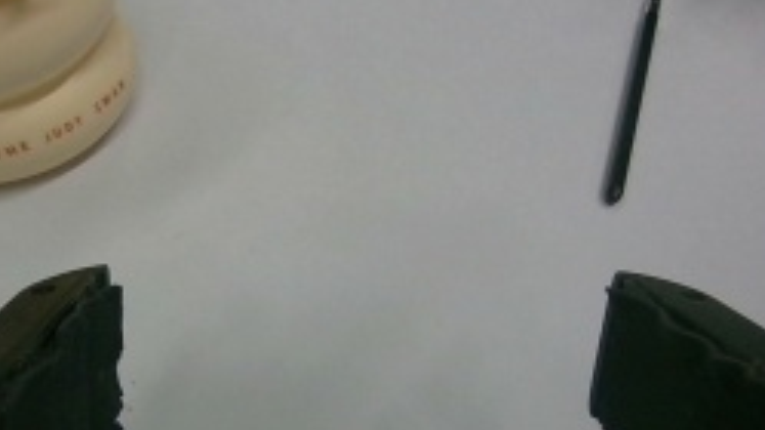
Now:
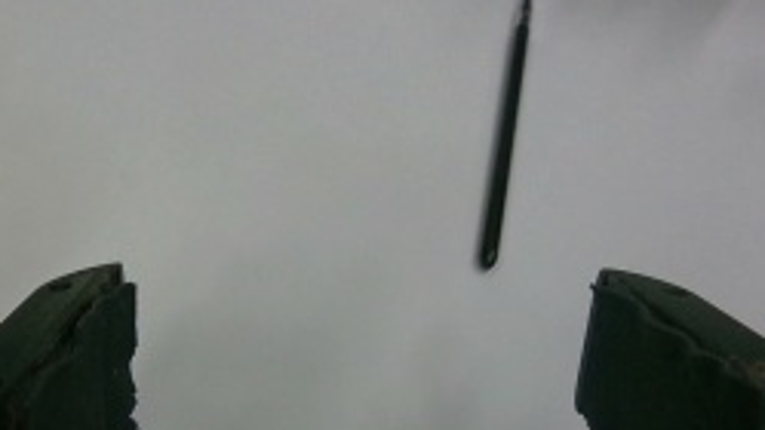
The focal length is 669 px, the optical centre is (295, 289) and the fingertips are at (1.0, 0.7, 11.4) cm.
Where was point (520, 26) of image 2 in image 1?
[650, 14]
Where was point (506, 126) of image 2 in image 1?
[634, 92]
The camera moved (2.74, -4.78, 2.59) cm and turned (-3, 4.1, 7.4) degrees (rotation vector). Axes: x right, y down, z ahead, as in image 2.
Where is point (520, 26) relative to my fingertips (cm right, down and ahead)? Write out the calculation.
Match in image 1: (650, 14)
Lens distortion: small
Without the rotation = (650, 14) rotated by (3, -4.1, -7.4) degrees = (559, -58)
Shift in y = -58 - 26 = -84 px
Pixels from centre = -58 - 289 = -347 px
Depth = (focal length * move down - pixels from centre * move ahead) / shift = (669 * (-4.78) - (-347) * 2.59) / (-84) = (-3197.82 - (-898.73)) / (-84) = -2299.09 / (-84) = 27.4 cm
Right of the camera: about 9.3 cm
Down from the camera: about -10.9 cm
Offset = (right, down, depth) - fingertips = (9.3, -10.9, 27.4) - (1.0, 0.7, 11.4) = (8.3, -11.6, 16.0) cm
Would closing now pinch that exact spot? no
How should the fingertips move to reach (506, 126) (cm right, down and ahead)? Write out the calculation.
Match in image 1: (634, 92)
Lens distortion: small
Without the rotation = (634, 92) rotated by (3, -4.1, -7.4) degrees = (552, 22)
Shift in y = 22 - 126 = -104 px
Pixels from centre = 22 - 289 = -267 px
Depth = (focal length * move down - pixels from centre * move ahead) / shift = (669 * (-4.78) - (-267) * 2.59) / (-104) = (-3197.82 - (-691.53)) / (-104) = -2506.29 / (-104) = 24.1 cm
Right of the camera = (x - centre x) * depth / focal length = (506 - 295) * 24.1 / 669 = 7.6 cm
Down from the camera = (y - centre y) * depth / focal length = (126 - 289) * 24.1 / 669 = -5.9 cm
Offset = (right, down, depth) - fingertips = (7.6, -5.9, 24.1) - (1.0, 0.7, 11.4) = (6.6, -6.6, 12.7) cm
Would closing now pinch that exact spot? no
